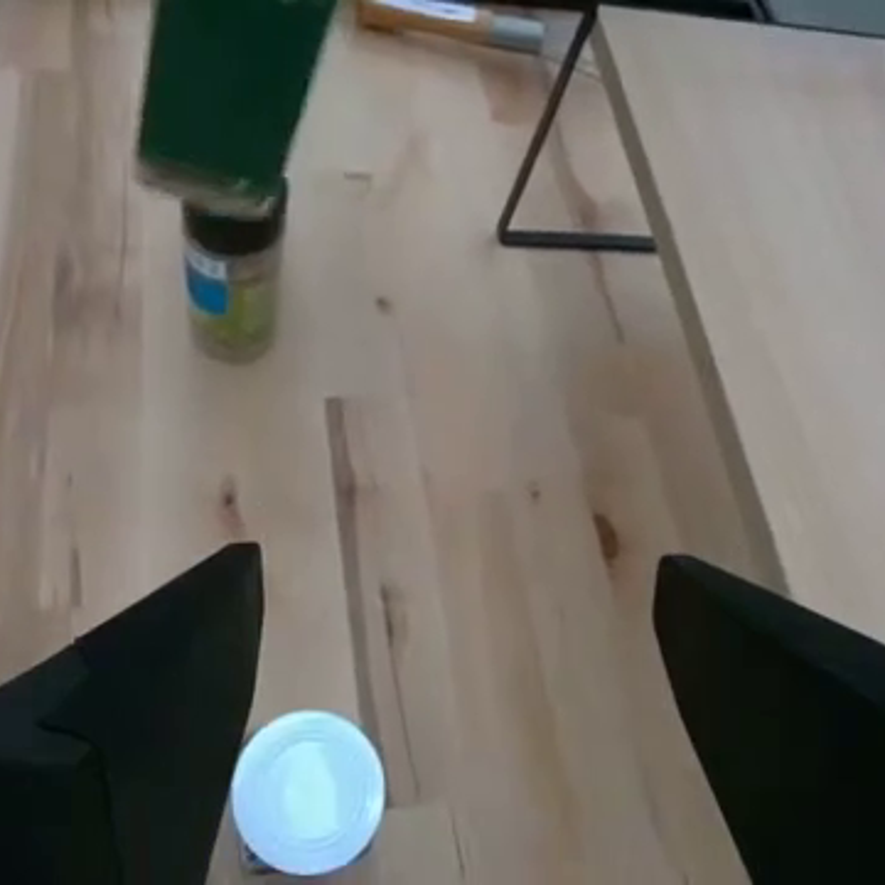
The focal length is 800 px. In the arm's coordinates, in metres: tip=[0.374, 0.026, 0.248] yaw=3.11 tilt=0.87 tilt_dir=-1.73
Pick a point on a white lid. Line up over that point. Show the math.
White lid: at (306, 775)
Spot straight below the gripper: (352, 747)
Error right in the image ≈ -0.013 m
Error up in the image ≈ -0.007 m
Image right, in the arm's axes = (cos(yaw), sin(yaw)) = (cos(3.11), sin(3.11)) = (-1.000, 0.032)
Image up, in the arm's axes = (-sin(yaw), cos(yaw)) = (-0.032, -1.000)
Move = error right × image right + error up × image up = -0.013 × (-1.000, 0.032) + (-0.007) × (-0.032, -1.000) = (0.013, 0.007) m
New position = tip + move = (0.374, 0.026) + (0.013, 0.007) = (0.387, 0.033) m
Length of the move = √(0.013² + 0.007²) = 0.015 m
Lined up to begin with (within 0.02 m)? 0.015 < 0.02, so yes
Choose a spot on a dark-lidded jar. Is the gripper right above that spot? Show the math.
Dark-lidded jar: at (229, 242)
Spot straight below the gripper: (352, 747)
Error right in the image ≈ -0.054 m
Error up in the image ≈ 0.197 m
Image right, in the arm's axes = (cos(yaw), sin(yaw)) = (cos(3.11), sin(3.11)) = (-1.000, 0.032)
Image up, in the arm's axes = (-sin(yaw), cos(yaw)) = (-0.032, -1.000)
Move = error right × image right + error up × image up = -0.054 × (-1.000, 0.032) + 0.197 × (-0.032, -1.000) = (0.048, -0.199) m
New position = tip + move = (0.374, 0.026) + (0.048, -0.199) = (0.422, -0.173) m
Length of the move = √(0.048² + (-0.199)²) = 0.205 m
Lined up (within 0.02 m)? 0.205 ≥ 0.02, so no
